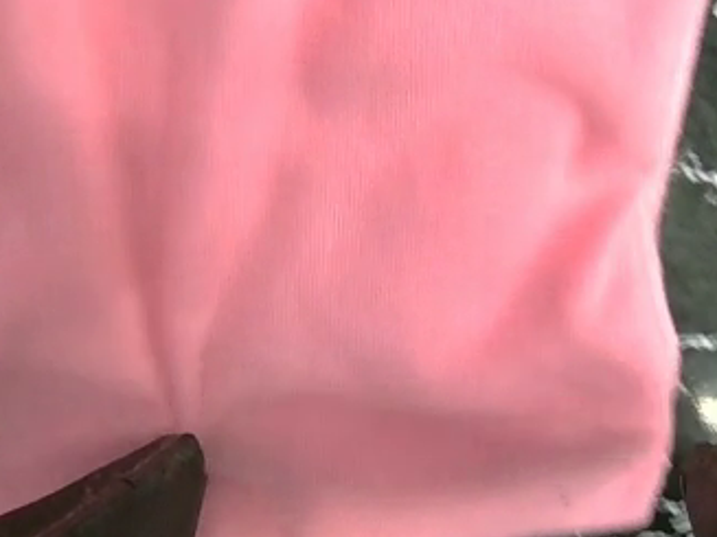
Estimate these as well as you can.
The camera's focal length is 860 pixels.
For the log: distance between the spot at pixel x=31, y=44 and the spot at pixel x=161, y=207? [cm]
2.6 cm
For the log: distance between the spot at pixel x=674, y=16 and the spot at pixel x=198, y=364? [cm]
8.9 cm
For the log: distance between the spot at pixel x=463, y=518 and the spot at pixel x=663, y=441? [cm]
3.9 cm
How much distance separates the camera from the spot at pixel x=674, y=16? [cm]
12.2 cm
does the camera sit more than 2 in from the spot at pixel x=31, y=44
yep
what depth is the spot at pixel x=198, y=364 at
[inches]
5.4 in
